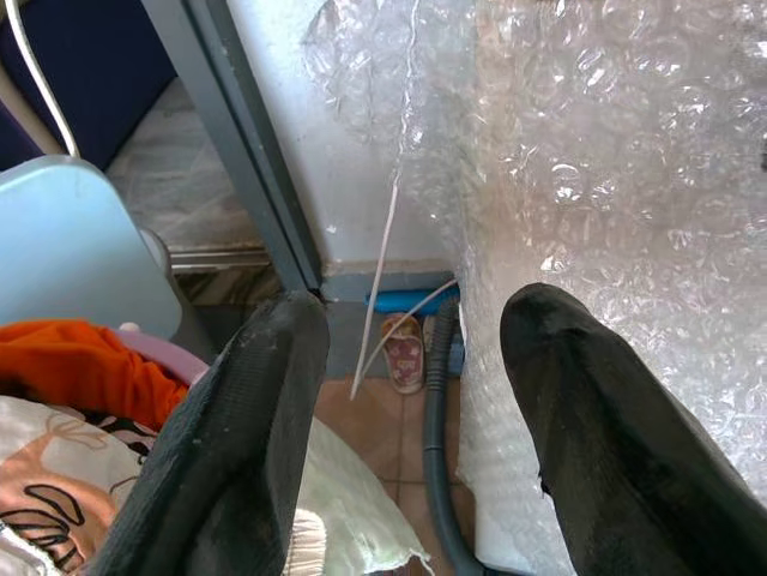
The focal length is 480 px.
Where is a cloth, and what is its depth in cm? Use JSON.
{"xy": [67, 474], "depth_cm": 18.8}
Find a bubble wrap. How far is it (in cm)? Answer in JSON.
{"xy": [577, 143], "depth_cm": 11.4}
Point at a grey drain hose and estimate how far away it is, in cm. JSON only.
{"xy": [438, 509], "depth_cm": 77.0}
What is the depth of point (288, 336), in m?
0.079
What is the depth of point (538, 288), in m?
0.110
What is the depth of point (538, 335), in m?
0.087
